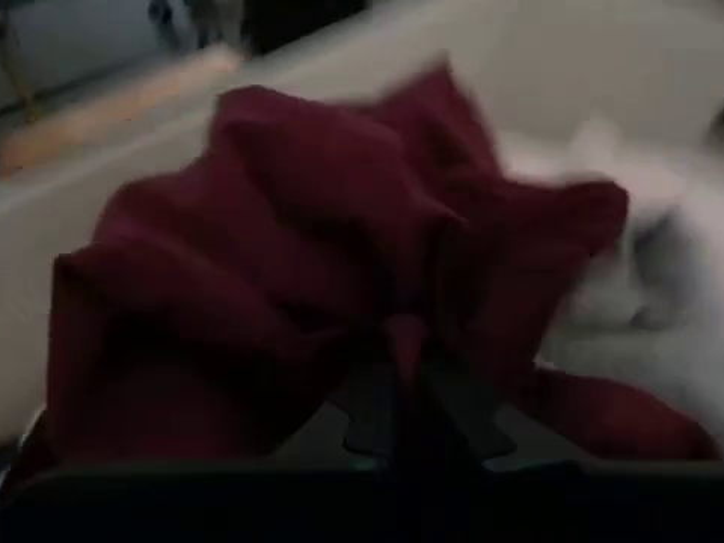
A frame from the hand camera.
### From where the camera is, is pixel <319, 91> the more distant one compared to pixel <481, 426>? (yes/no)
yes

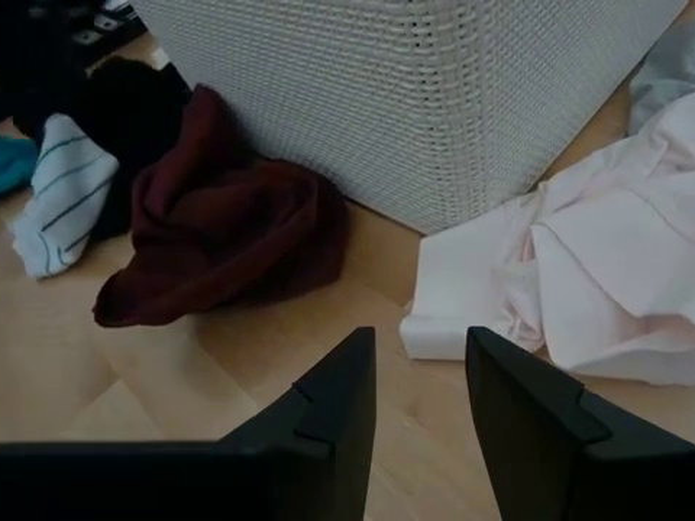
### From where the camera is, is pixel <504, 146> the more distant one compared to pixel <201, 238>? (yes/no)
no

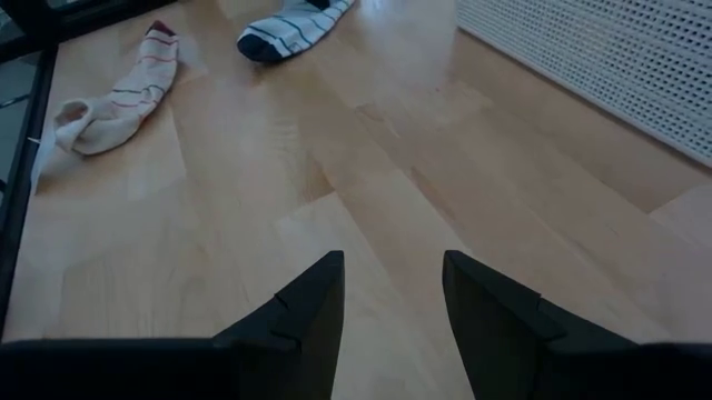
### From where the camera is, is pixel <542, 310> the more distant one compared to pixel <258, 165>? (yes/no)
no

